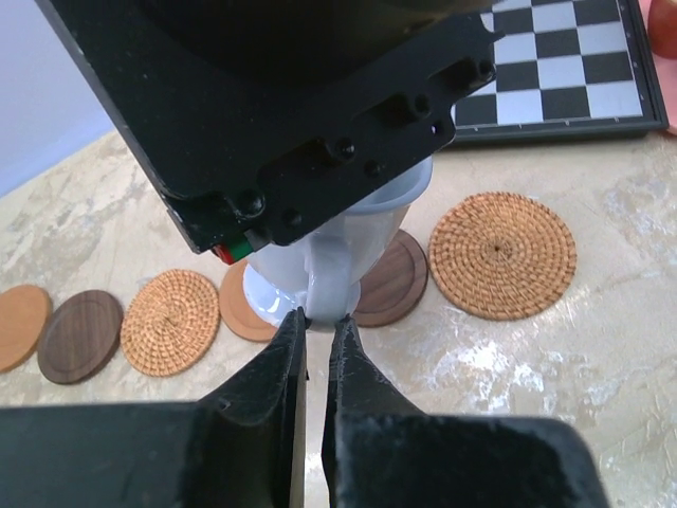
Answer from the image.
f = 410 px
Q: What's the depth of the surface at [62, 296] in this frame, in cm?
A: Roughly 41.5 cm.
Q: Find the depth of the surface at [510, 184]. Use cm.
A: Roughly 34.4 cm.
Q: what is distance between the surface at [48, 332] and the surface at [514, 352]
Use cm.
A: Roughly 41.7 cm.
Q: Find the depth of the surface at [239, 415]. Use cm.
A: Roughly 6.6 cm.
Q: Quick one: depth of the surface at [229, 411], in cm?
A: Roughly 6.8 cm.
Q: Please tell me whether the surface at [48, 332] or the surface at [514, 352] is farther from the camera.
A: The surface at [48, 332].
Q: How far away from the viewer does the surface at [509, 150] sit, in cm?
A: Roughly 35.7 cm.
